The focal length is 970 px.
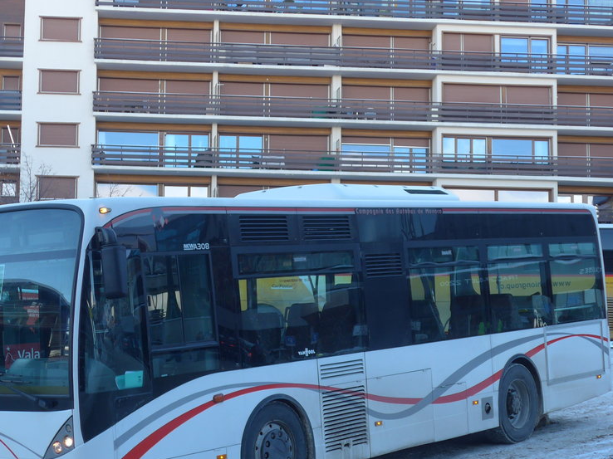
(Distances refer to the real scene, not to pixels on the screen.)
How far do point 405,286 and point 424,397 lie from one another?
4.14 feet

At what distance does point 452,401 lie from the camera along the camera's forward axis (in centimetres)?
1128

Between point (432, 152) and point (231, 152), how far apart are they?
30.5ft

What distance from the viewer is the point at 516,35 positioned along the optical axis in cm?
4631

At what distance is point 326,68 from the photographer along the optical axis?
4491 cm

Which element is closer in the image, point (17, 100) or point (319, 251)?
point (319, 251)

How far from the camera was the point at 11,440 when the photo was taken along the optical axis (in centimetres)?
805

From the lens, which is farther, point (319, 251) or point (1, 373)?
point (319, 251)

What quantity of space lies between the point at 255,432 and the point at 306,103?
36.9m

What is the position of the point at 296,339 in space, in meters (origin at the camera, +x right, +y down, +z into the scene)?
(-0.10, 1.10, 9.61)

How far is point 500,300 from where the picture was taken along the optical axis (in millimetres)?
12194

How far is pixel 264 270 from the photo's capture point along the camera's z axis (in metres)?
9.42

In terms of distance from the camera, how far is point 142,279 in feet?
27.4

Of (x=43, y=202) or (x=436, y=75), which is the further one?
(x=436, y=75)

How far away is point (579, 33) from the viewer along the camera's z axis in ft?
157

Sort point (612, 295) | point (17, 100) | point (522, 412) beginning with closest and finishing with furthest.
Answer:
point (522, 412), point (612, 295), point (17, 100)

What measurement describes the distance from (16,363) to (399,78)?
39525mm

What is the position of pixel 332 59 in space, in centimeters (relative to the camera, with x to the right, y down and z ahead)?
(119, -784, 4515)

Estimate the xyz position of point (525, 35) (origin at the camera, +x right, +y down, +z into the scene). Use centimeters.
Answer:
(1025, -910, 4633)

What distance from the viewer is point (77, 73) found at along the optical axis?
43591 millimetres

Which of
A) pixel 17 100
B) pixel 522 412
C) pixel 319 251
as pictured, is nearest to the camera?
pixel 319 251

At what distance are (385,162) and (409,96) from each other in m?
3.57

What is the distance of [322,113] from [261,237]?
118 ft
